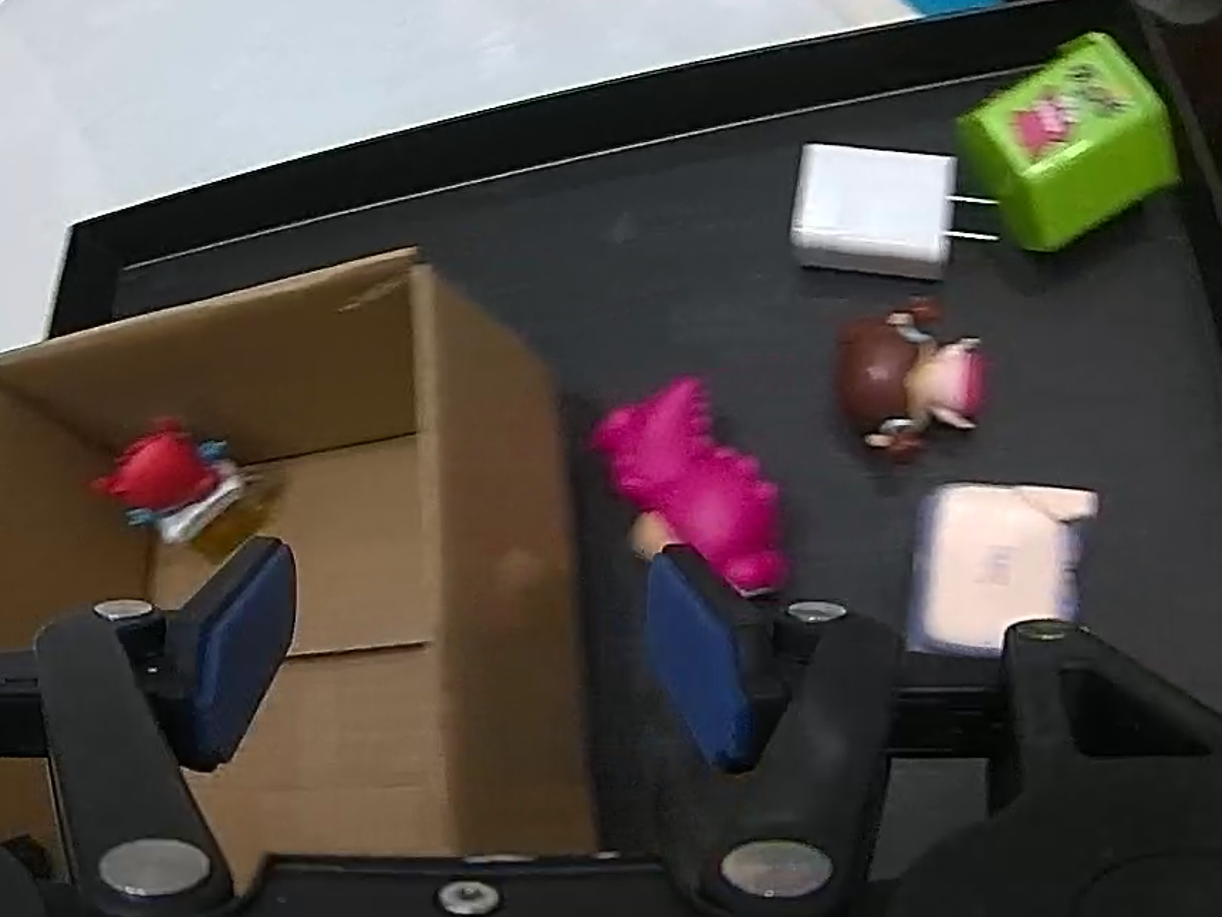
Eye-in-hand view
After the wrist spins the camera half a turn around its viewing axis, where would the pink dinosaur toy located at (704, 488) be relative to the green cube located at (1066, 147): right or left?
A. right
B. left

A

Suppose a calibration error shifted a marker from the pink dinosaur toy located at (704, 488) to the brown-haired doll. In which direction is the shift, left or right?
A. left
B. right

B

